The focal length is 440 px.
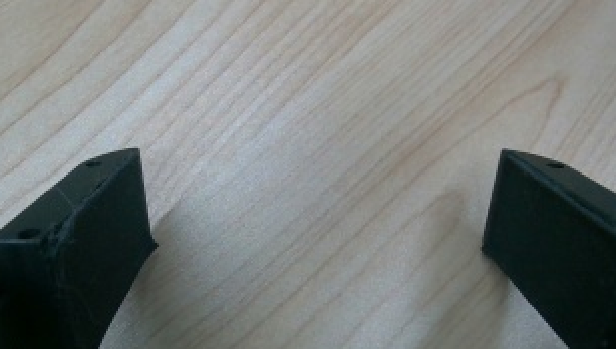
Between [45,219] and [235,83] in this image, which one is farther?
[235,83]

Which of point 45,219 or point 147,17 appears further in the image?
point 147,17

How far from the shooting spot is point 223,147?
0.12 metres

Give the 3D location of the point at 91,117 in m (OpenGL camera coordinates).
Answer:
(-0.059, 0.016, -0.117)

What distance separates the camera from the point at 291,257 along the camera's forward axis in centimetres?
10.3

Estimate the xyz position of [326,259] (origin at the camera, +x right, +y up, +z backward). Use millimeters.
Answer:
(4, -20, -104)

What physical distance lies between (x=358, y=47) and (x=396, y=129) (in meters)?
0.03

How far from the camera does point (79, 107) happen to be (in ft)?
0.39

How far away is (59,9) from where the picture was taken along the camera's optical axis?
13.3cm

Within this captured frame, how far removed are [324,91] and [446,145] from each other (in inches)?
1.44

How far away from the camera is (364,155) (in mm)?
116

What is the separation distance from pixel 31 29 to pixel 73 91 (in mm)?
29

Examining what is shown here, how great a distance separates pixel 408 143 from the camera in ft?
0.39

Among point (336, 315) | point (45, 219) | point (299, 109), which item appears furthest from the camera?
point (299, 109)

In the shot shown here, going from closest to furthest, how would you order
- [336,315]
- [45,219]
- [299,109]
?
[45,219]
[336,315]
[299,109]

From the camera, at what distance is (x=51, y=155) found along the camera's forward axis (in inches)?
4.39

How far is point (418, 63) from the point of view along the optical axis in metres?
0.13

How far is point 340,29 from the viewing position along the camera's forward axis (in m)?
0.14

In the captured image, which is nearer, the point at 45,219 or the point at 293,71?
the point at 45,219

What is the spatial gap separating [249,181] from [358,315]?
1.67 inches

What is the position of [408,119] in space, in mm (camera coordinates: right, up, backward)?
(28, 15, -122)

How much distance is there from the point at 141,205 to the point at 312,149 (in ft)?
0.16

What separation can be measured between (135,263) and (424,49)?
10.1cm
